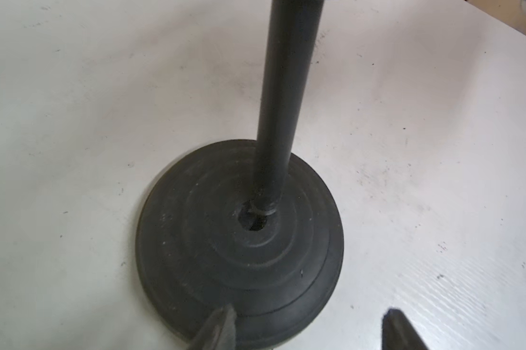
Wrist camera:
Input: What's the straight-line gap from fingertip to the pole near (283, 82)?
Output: 7.2 centimeters.
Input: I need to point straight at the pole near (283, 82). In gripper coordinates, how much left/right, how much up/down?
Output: 0.9 centimeters left / 5.7 centimeters up.
